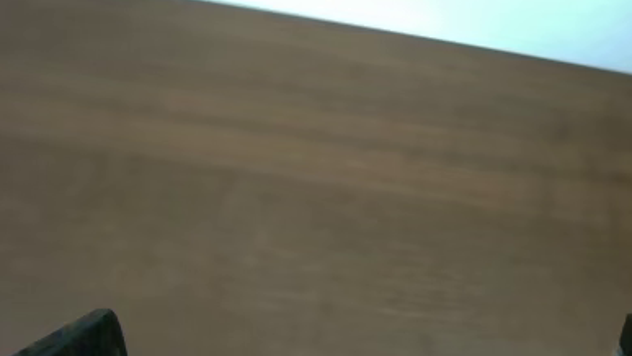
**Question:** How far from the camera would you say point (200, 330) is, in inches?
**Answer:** around 16.0in

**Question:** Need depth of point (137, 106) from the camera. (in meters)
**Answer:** around 0.453m

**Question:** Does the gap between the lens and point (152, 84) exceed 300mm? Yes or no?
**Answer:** yes

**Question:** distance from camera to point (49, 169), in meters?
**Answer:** around 0.438m

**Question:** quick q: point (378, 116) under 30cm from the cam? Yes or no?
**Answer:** no

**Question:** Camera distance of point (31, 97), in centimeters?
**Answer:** around 45.5cm

